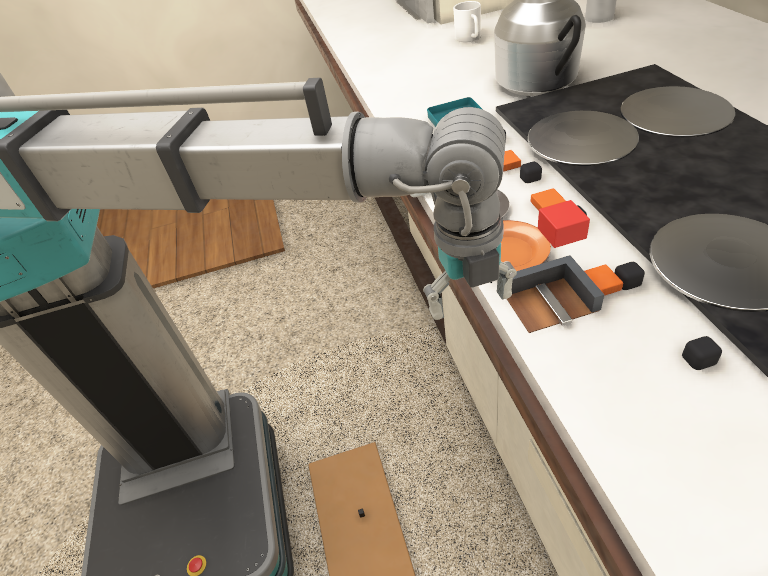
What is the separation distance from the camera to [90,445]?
190.7 cm

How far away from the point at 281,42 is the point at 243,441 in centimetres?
206.0

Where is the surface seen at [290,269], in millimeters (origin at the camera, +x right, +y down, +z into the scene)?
(-432, -85, 2449)

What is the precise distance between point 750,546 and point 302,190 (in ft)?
1.99

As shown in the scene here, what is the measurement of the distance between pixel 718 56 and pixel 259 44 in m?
2.08

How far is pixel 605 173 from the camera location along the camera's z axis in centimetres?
106.0

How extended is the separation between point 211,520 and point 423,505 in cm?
60.8

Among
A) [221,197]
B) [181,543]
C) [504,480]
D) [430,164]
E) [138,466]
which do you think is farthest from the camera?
[504,480]

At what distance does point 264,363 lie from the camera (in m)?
2.07

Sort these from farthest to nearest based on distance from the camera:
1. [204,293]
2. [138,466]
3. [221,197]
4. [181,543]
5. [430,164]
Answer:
[204,293] → [138,466] → [181,543] → [221,197] → [430,164]

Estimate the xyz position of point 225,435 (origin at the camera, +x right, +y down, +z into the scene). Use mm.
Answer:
(-453, 422, 1517)

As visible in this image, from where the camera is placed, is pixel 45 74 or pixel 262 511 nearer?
pixel 262 511

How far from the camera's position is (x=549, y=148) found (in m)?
1.14

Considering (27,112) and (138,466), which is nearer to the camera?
(27,112)

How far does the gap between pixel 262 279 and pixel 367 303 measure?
21.14 inches

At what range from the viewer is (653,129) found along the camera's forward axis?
1139 millimetres

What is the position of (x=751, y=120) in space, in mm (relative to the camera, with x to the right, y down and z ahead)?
(777, -354, 1122)

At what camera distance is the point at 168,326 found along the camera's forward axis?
1289mm

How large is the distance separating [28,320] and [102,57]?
6.506 feet

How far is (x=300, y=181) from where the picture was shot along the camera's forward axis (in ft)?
1.64

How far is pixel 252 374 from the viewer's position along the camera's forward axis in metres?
2.04

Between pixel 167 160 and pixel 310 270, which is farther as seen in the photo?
pixel 310 270

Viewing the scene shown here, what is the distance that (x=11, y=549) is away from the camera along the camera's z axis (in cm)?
166.8
